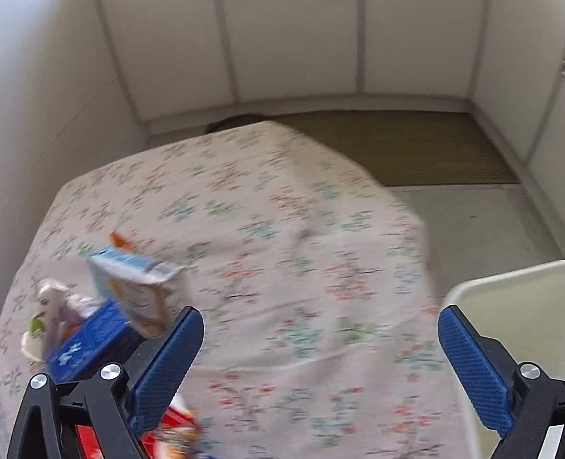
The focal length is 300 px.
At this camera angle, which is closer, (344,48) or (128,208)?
(128,208)

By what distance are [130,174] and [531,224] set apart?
0.88 m

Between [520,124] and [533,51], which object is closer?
[533,51]

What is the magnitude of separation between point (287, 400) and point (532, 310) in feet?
1.03

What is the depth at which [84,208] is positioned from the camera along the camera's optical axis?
39.7 cm

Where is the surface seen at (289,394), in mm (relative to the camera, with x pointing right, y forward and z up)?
(2, 213, -133)

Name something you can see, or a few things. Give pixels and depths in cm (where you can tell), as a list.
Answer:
- milk carton (129, 290): 25.2 cm
- blue box (86, 342): 20.5 cm
- red packet (97, 458)

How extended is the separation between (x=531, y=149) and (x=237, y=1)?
2.924 ft

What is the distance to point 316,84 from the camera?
86.1 cm

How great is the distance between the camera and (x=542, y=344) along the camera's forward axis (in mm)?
275

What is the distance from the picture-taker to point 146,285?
0.24 meters

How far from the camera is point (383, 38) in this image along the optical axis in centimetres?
71.0

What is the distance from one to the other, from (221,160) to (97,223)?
20.5cm

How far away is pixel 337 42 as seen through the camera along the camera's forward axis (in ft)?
2.42

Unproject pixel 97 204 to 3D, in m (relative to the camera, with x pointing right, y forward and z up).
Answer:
(-0.289, 0.394, 0.038)

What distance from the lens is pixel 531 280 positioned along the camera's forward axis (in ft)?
0.77

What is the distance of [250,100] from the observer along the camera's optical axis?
3.000 ft
